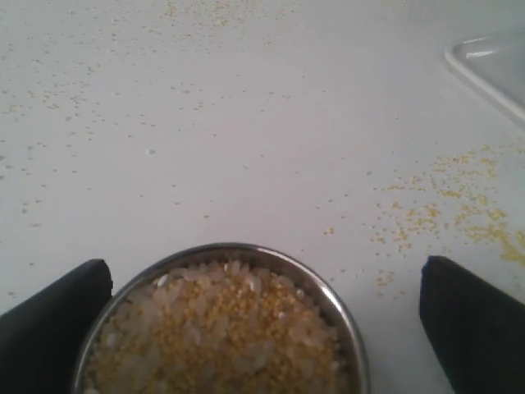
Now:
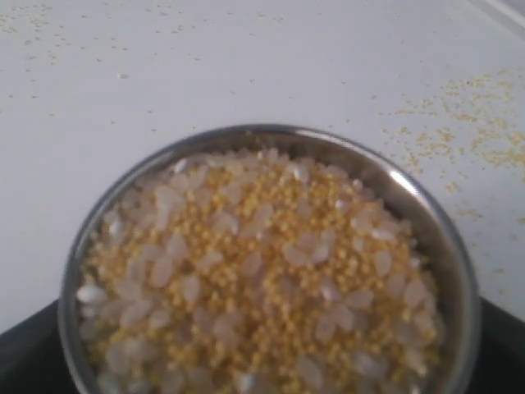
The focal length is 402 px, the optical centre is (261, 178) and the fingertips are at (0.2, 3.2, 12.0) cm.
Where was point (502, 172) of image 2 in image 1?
[481, 248]
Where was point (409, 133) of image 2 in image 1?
[400, 208]
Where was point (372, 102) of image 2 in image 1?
[367, 177]
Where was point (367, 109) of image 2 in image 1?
[363, 184]
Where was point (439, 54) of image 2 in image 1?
[429, 131]
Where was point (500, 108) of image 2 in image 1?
[482, 185]
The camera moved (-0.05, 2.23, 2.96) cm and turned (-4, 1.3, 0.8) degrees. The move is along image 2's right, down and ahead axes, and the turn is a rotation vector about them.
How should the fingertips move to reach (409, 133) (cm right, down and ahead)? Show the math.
In image 1: (400, 208)
Lens distortion: small
Without the rotation = (400, 208) rotated by (4, -1.3, -0.8) degrees = (390, 178)
Shift in y = 178 - 133 = 45 px
Pixels from centre = 178 - 178 = 0 px
Depth = (focal length · move down - pixels from centre · move ahead) / shift = (402 · 2.23 - 0 · 2.96) / 45 = (896.46 - 0) / 45 = 896.46 / 45 = 19.9 cm
Right of the camera = (x - centre x) · depth / focal length = (409 - 261) · 19.9 / 402 = 7.3 cm
Down from the camera = (y - centre y) · depth / focal length = (133 - 178) · 19.9 / 402 = -2.2 cm
Offset = (right, down, depth) - fingertips = (7.3, -2.2, 19.9) - (0.2, 3.2, 12.0) = (7.1, -5.4, 7.9) cm
Is that point where the fingertips would close? no
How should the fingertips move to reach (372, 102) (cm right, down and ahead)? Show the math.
In image 1: (367, 177)
Lens distortion: small
Without the rotation = (367, 177) rotated by (4, -1.3, -0.8) degrees = (357, 148)
Shift in y = 148 - 102 = 46 px
Pixels from centre = 148 - 178 = -30 px
Depth = (focal length · move down - pixels from centre · move ahead) / shift = (402 · 2.23 - (-30) · 2.96) / 46 = (896.46 - (-88.8)) / 46 = 985.26 / 46 = 21.4 cm
Right of the camera = (x - centre x) · depth / focal length = (372 - 261) · 21.4 / 402 = 5.9 cm
Down from the camera = (y - centre y) · depth / focal length = (102 - 178) · 21.4 / 402 = -4.0 cm
Offset = (right, down, depth) - fingertips = (5.9, -4.0, 21.4) - (0.2, 3.2, 12.0) = (5.7, -7.2, 9.4) cm
Is that point where the fingertips would close? no
